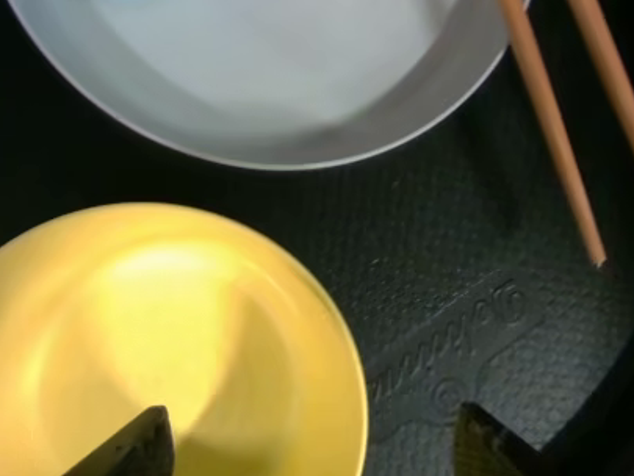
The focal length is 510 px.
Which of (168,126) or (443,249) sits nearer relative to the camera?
(168,126)

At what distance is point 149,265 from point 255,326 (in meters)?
0.041

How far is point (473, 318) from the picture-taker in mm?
193

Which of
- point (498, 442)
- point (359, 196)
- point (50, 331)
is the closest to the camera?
point (498, 442)

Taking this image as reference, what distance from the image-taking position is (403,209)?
192mm

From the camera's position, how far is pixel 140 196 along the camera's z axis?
18.1cm

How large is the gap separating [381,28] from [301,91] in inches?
1.53

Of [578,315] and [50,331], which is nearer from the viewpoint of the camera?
[50,331]

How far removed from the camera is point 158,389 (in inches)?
6.87

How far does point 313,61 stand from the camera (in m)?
0.188

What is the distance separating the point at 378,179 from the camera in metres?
0.191

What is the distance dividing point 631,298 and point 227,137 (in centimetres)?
17.0

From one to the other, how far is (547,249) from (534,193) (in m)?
0.023

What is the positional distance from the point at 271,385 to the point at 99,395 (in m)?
0.058

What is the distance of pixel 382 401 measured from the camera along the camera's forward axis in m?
0.188

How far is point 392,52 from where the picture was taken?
19.2 cm

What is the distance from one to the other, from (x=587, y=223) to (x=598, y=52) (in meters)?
0.060

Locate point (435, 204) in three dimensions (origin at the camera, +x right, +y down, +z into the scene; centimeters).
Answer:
(4.5, -1.3, 19.3)

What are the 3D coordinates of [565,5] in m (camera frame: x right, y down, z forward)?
(0.099, -0.092, 0.203)

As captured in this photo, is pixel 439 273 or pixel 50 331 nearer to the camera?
pixel 50 331

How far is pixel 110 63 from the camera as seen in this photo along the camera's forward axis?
0.565 feet

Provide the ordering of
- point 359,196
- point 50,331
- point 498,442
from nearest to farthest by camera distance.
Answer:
point 498,442 < point 50,331 < point 359,196

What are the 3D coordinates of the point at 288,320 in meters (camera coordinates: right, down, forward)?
(-0.009, 0.028, 0.170)
